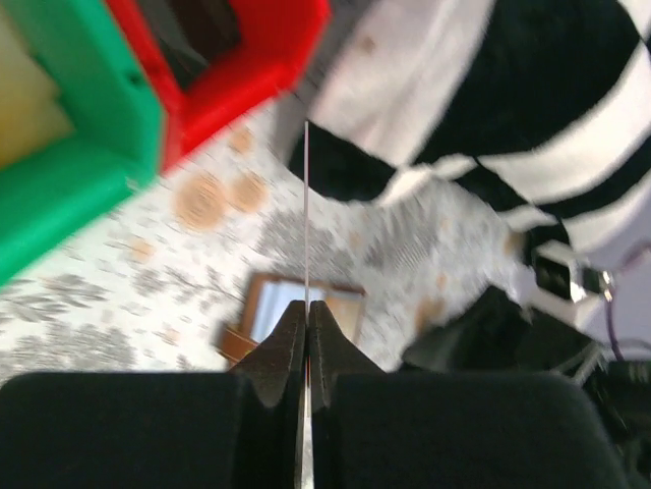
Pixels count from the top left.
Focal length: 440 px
Which one is closer to the lens, point 603,232 or point 310,95, in this image?
(a) point 603,232
(b) point 310,95
Answer: b
Is the separation between point 439,156 and the camera under 10 centimetres?
(a) No
(b) Yes
Answer: a
Point 76,342 or point 273,301: which one is farther away from the camera?
(a) point 76,342
(b) point 273,301
Answer: b
What distance is point 260,352 from the camera at?
(a) 9 centimetres
(b) 18 centimetres
Answer: a
How far does point 131,311 lie from the point of view of this shot?
(a) 14 centimetres
(b) 99 centimetres
(c) 52 centimetres
(d) 28 centimetres
Answer: d
From point 439,156, how far is point 310,95?
(a) 12 centimetres
(b) 1 centimetre
(c) 3 centimetres
(d) 6 centimetres
Answer: a
